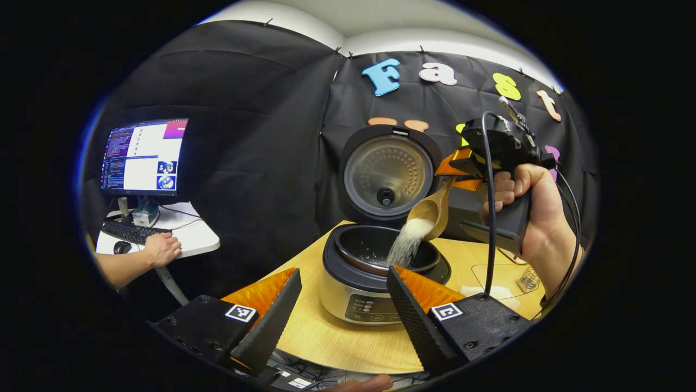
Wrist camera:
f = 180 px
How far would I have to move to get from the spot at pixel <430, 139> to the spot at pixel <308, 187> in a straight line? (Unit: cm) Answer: 73.2 centimetres
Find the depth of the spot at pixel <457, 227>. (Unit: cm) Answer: 67.4 centimetres
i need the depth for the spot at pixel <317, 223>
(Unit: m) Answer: 0.977 metres
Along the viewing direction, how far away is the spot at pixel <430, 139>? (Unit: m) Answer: 0.285 metres
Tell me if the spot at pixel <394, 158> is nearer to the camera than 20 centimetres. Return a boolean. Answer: False
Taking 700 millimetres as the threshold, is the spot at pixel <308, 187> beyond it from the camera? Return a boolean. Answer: True
